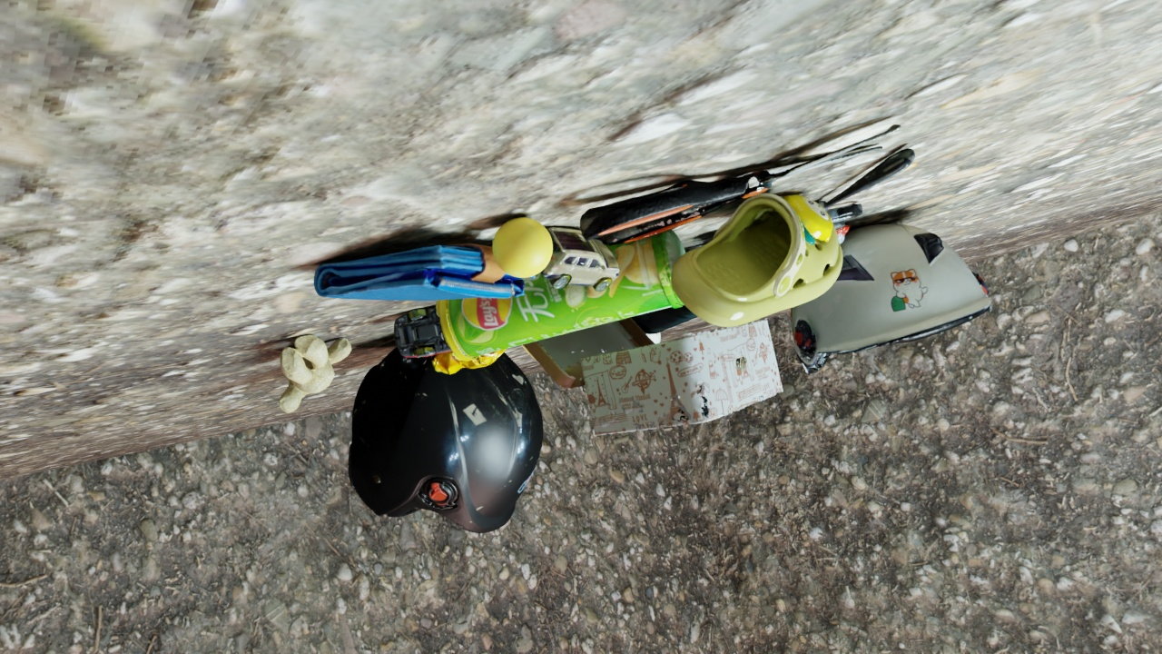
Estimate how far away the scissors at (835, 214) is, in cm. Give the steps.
Edges: (686, 248), (863, 212)
True size across the view ≈ 18.4 cm
Size in pixels = √((863 − 686)² + (248 − 212)²) = 181 px
Focal length ≈ 830 px
Depth = focal length × true size ÷ size in pixels = 830 × 18.4 ÷ 181 = 84.4 cm
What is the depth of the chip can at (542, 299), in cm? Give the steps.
Edges: (440, 320), (685, 252)
True size across the view ≈ 22.3 cm
Size in pixels = √((685 − 440)² + (320 − 252)²) = 254 px
Depth = focal length × true size ÷ size in pixels = 830 × 22.3 ÷ 254 = 72.9 cm
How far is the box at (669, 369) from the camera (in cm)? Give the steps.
Edges: (550, 379), (775, 353)
True size across the view ≈ 22.8 cm
Size in pixels = √((775 − 550)² + (379 − 353)²) = 226 px
Depth = focal length × true size ÷ size in pixels = 830 × 22.8 ÷ 226 = 83.7 cm
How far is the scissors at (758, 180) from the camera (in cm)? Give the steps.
Edges: (592, 238), (902, 145)
True size across the view ≈ 22.6 cm
Size in pixels = √((902 − 592)² + (238 − 145)²) = 324 px
Depth = focal length × true size ÷ size in pixels = 830 × 22.6 ÷ 324 = 57.9 cm
